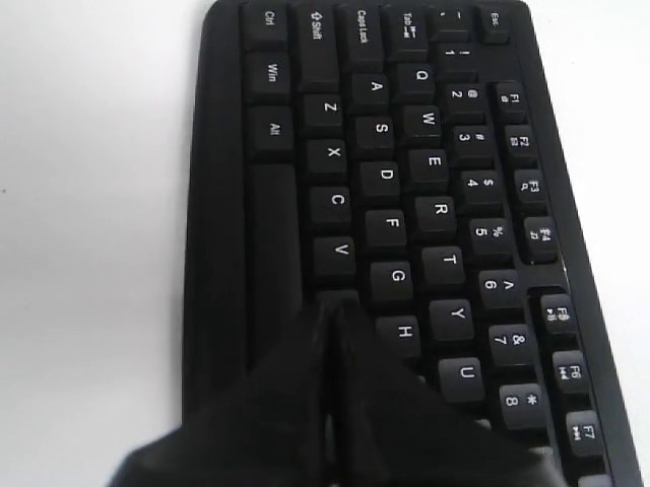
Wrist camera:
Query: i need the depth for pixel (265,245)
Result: About 17.2 cm.
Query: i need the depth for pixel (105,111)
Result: About 19.8 cm.
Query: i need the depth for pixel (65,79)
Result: About 20.0 cm.
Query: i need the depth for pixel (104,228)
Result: About 18.4 cm.
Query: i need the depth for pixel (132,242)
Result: About 18.3 cm.
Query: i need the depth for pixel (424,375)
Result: About 16.3 cm.
